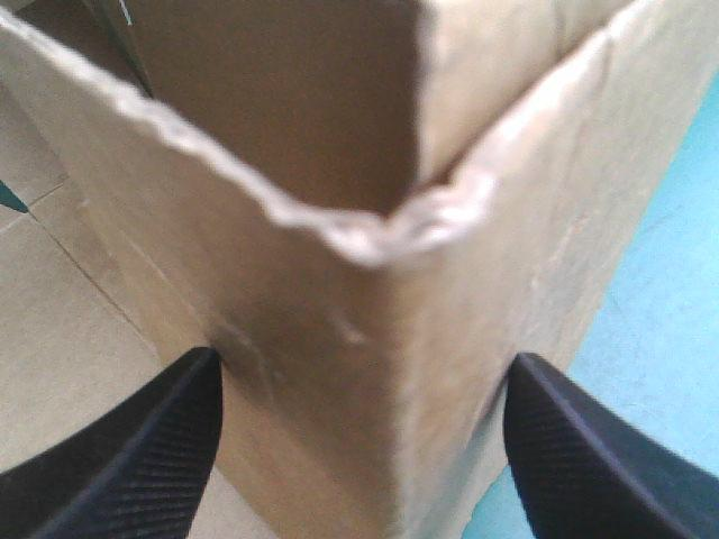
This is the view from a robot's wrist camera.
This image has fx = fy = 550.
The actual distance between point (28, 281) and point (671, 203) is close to 31.6 centimeters.
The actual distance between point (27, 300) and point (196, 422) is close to 21.6 centimeters.
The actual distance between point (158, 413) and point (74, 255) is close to 22.7 centimeters.
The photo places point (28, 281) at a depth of 28.1 centimeters.
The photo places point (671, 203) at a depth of 26.4 centimeters.
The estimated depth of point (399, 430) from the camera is 8.2 centimeters.
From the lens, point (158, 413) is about 9.0 centimeters away.
